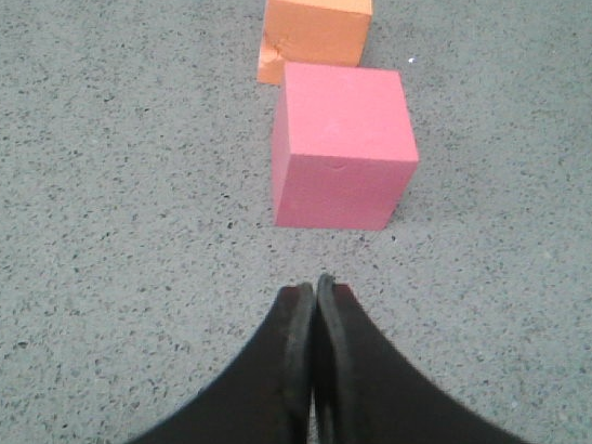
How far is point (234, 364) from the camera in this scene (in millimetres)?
85

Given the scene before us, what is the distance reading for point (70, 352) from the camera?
22.9 centimetres

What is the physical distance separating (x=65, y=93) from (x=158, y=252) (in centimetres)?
11.7

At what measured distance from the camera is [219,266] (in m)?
0.258

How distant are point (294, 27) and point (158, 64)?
92 millimetres

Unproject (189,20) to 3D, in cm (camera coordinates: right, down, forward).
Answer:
(-7.1, -13.5, 35.2)

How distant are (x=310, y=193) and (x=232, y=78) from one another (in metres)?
0.119

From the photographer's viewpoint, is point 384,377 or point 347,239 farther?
point 347,239

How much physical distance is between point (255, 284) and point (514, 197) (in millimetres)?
163

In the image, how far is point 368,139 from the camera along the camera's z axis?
23.5 cm

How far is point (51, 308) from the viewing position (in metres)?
0.238

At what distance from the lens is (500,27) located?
0.400 meters

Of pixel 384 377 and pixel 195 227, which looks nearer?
pixel 384 377

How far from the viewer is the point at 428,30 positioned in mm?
384

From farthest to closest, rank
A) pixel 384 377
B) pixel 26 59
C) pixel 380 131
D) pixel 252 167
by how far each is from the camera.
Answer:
pixel 26 59 > pixel 252 167 > pixel 380 131 > pixel 384 377

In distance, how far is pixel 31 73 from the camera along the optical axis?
30.7cm

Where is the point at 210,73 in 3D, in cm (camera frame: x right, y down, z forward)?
(-5.3, -9.2, 32.8)

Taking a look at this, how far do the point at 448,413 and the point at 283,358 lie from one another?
27 millimetres

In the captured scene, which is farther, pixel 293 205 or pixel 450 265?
pixel 450 265

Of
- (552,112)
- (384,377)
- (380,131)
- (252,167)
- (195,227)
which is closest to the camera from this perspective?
(384,377)

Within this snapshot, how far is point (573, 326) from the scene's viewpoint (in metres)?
0.269

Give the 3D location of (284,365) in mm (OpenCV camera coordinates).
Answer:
(-2, 22, 83)

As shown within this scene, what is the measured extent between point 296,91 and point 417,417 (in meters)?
0.196
